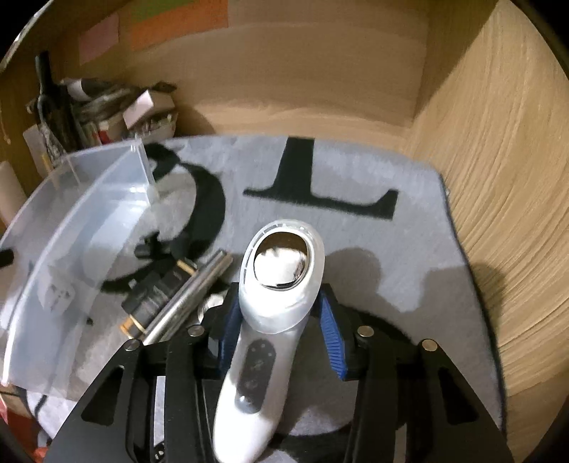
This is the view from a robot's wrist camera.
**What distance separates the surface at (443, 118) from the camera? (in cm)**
Around 19.8 centimeters.

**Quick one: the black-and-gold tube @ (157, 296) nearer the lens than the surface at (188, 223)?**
Yes.

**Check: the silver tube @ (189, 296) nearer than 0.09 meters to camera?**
No.

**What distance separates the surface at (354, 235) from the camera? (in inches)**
Around 7.7 inches.

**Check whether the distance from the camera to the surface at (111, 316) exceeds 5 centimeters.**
Yes.

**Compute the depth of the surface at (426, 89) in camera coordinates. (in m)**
Around 0.224 meters.

